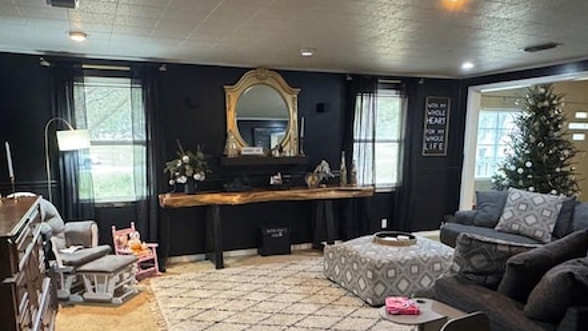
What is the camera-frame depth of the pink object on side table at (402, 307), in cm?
251.4
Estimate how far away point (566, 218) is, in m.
4.60
